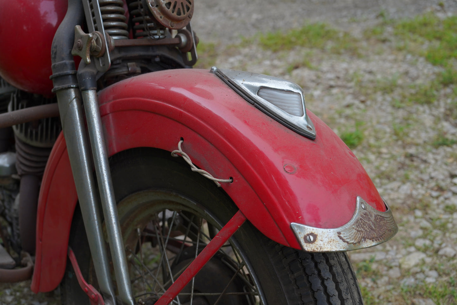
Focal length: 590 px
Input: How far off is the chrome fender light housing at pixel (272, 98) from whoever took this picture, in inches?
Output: Looks like 45.4in.
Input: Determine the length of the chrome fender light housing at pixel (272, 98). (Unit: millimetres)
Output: close to 235mm
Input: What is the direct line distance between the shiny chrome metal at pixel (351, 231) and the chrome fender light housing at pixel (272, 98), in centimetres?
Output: Around 30.6cm.
